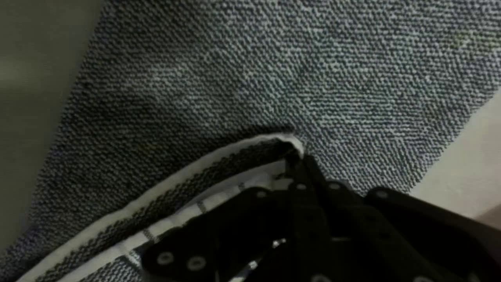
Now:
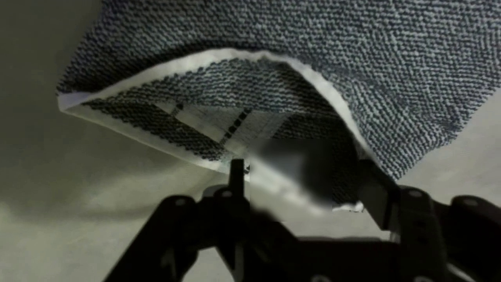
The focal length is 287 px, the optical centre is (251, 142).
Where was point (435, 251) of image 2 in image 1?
on the gripper
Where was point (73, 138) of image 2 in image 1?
out of view
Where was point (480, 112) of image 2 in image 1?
hidden
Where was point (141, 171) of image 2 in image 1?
out of view
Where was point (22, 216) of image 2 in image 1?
out of view
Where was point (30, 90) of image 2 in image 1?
out of view
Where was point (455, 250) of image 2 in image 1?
on the gripper
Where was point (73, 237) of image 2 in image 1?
out of view
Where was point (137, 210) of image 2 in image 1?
out of view
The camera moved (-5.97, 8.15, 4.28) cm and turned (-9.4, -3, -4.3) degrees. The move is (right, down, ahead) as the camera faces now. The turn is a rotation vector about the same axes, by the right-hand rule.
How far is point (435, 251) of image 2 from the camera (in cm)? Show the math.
Match in image 1: it moves with the camera, so can't triangulate
Estimated depth ≈ 8.2 cm
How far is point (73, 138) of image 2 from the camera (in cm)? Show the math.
Match in image 1: out of view, so can't triangulate
Estimated depth ≈ 21.3 cm
